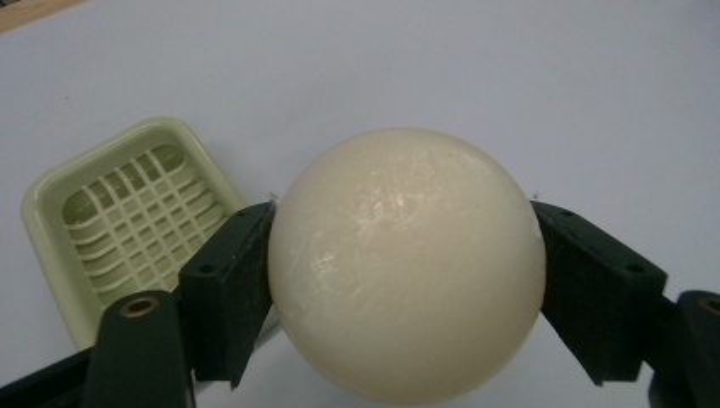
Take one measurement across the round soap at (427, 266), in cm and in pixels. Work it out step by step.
Physical span ≈ 6.1 cm
Edges: (270, 266), (544, 266)
Apparent span = 544 − 270 = 274 px
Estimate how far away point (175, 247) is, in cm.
17.3
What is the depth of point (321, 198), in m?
0.08
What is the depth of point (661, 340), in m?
0.07
